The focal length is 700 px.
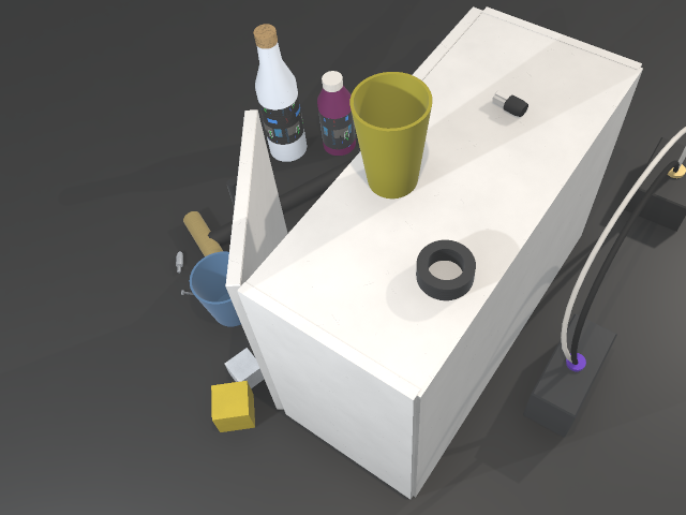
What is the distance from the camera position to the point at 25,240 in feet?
3.523

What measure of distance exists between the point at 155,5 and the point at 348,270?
0.954 m

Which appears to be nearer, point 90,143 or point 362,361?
point 362,361

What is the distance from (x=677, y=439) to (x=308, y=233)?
20.69 inches

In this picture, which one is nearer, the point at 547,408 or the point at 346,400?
the point at 346,400

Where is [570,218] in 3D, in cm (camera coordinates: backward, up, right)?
(-82.1, 4.6, 26.6)

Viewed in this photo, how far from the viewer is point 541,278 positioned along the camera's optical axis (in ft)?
2.812

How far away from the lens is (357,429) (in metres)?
0.736

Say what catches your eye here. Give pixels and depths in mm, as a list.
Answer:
- bottle (278, 99): 1008 mm
- block (244, 368): 893 mm
- plug (510, 103): 713 mm

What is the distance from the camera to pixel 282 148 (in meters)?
1.096

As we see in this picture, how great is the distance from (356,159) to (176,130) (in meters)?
0.566

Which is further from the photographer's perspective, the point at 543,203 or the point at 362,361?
the point at 543,203

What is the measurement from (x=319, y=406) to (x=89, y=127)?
708 mm

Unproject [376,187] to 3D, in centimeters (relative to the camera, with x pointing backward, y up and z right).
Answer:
(-66.7, 6.6, 3.2)

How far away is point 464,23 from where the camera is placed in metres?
0.804

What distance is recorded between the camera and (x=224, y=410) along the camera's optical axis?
854 mm

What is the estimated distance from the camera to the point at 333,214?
671 mm

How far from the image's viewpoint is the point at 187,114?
1195mm
